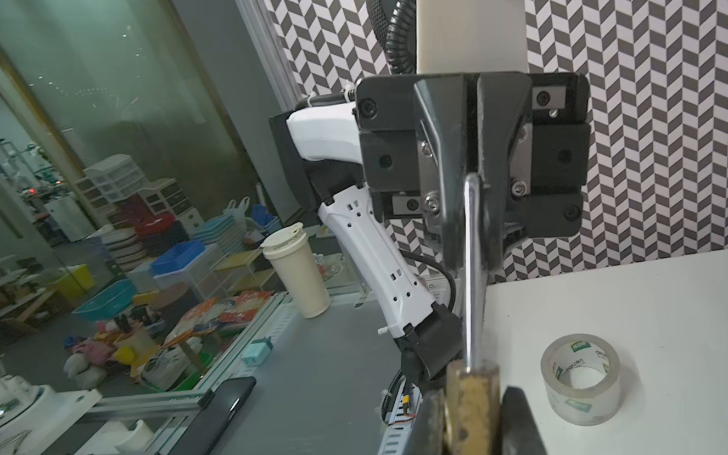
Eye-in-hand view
I want to know how far the spot at [554, 186] is from the camera.
14.8 cm.
What's the camera depth reading for the spot at [301, 353]?
81.5 cm.
Compare the depth of the spot at [534, 172] and the spot at [334, 360]; which is closer to the camera?
The spot at [534, 172].
